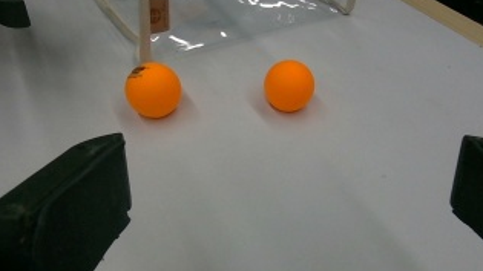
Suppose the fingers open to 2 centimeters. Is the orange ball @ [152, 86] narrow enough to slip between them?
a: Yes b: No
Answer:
b: No
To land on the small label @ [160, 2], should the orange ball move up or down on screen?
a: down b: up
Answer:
b: up
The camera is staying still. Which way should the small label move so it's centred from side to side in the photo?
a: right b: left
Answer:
a: right
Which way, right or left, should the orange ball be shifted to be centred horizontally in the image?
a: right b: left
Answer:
a: right
